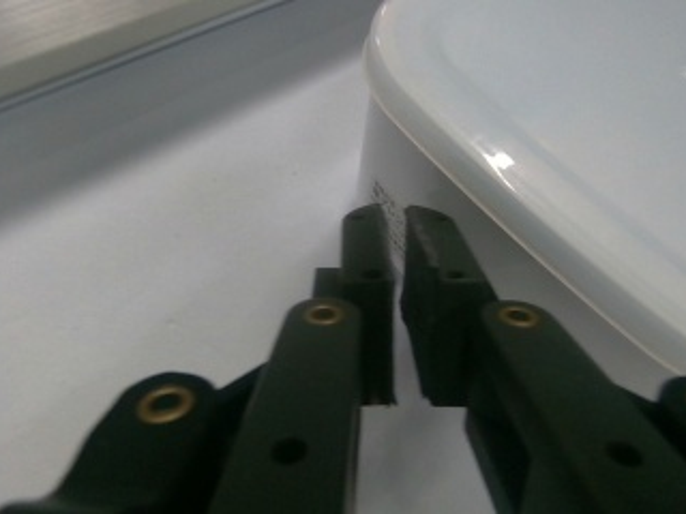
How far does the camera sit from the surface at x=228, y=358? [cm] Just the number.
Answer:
12.5
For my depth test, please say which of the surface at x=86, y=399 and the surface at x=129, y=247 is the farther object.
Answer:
surface at x=129, y=247
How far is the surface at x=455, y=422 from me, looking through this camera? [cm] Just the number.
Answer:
12.2
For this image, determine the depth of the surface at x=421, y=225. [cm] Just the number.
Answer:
10.0
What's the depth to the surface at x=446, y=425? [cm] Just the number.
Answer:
12.2
